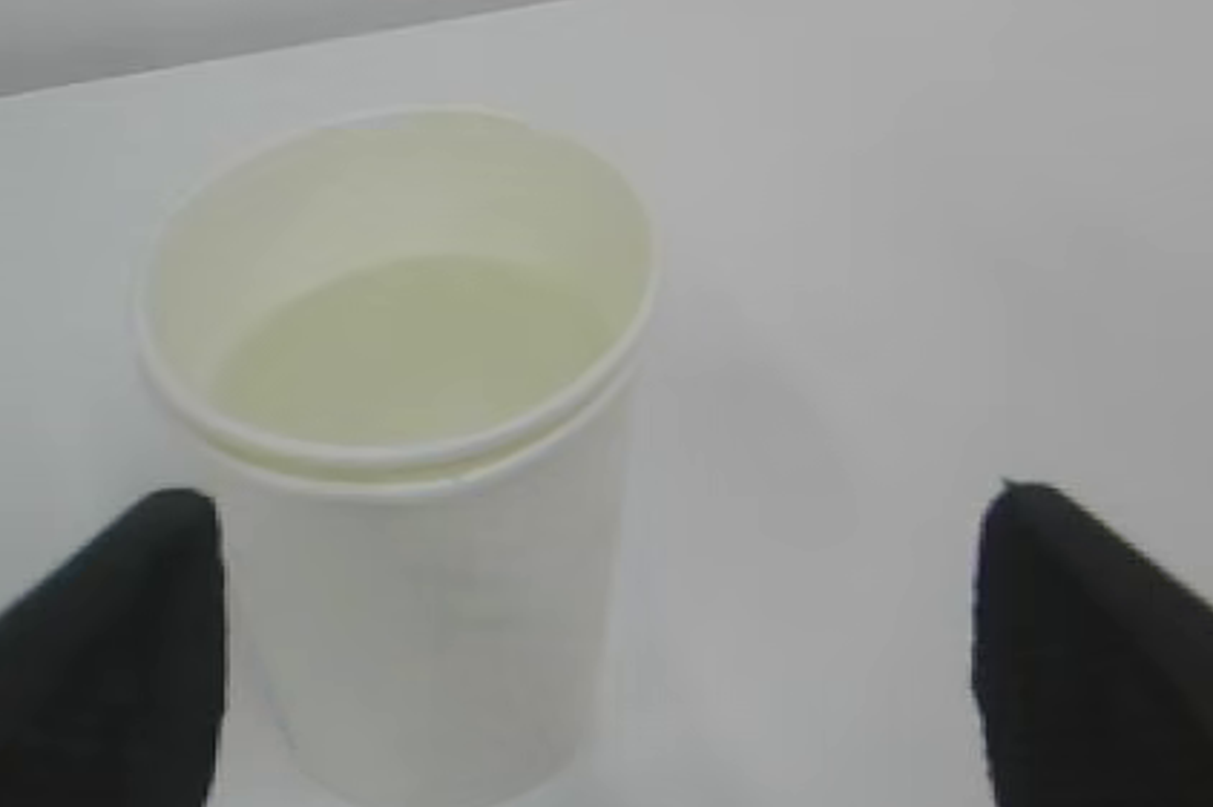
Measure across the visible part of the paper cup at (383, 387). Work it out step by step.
Actual span ≈ 10.0 cm
Endpoints: (329, 784), (421, 112)
Span in the image = √((421 - 329)² + (784 - 112)²) = 678 px
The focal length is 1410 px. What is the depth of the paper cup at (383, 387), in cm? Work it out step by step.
Distance = focal length × actual span / span in the image = 1410 × 10.0 / 678 = 20.8 cm
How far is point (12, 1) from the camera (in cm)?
39.9
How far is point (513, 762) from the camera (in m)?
0.211
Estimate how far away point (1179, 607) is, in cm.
9.5
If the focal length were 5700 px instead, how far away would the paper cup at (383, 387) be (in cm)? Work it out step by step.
Distance = focal length × actual span / span in the image = 5700 × 10.0 / 678 = 84.1 cm
